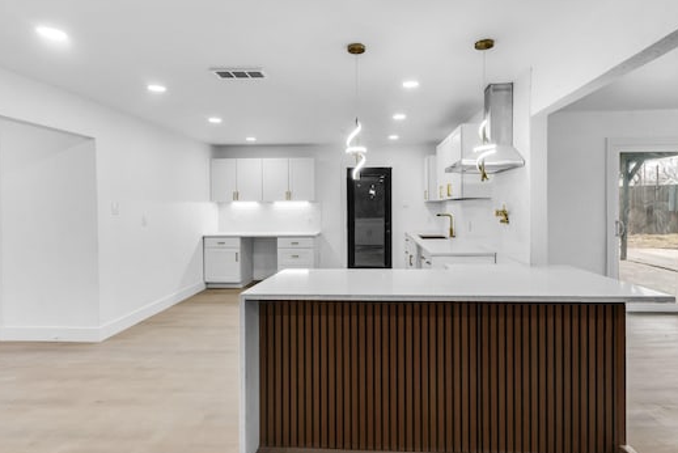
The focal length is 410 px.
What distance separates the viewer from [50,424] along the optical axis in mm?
2697

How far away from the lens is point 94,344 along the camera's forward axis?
163 inches

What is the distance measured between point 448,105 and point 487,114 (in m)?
0.75

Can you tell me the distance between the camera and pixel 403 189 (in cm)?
702

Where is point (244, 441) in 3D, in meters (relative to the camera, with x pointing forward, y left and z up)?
(2.15, 0.47, -1.08)

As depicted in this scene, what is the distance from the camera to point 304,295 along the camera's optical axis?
2.11 metres

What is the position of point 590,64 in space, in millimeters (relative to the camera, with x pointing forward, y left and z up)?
(2290, -1482, 951)

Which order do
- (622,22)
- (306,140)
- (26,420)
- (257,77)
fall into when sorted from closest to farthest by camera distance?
(622,22), (26,420), (257,77), (306,140)

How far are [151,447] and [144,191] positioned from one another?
3314 mm

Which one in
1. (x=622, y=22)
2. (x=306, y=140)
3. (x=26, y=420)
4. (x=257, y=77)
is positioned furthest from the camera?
(x=306, y=140)

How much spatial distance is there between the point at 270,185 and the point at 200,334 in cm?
306

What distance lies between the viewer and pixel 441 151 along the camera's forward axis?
17.2ft

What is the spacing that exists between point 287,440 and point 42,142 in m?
3.74

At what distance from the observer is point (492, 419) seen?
2255 millimetres

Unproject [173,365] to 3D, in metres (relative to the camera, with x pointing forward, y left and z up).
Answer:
(3.57, 1.38, -1.16)

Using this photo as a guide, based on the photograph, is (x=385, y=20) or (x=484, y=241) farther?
(x=484, y=241)

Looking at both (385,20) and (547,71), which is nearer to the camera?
(385,20)

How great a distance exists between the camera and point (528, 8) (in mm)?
2104

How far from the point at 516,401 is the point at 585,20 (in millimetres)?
2192

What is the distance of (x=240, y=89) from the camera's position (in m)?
3.70

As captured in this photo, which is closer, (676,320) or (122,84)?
(122,84)

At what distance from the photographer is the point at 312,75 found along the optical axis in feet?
10.7

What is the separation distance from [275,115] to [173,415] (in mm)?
3223
